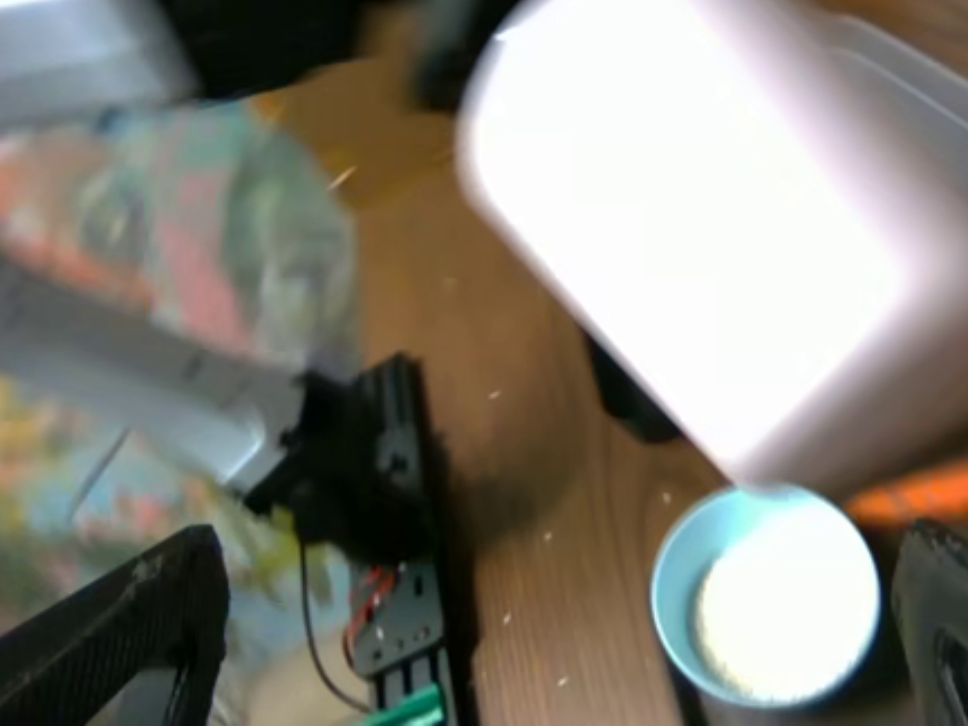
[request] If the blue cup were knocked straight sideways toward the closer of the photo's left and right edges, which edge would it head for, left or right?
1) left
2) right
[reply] 2
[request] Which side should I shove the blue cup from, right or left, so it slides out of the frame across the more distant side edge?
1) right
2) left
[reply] 1
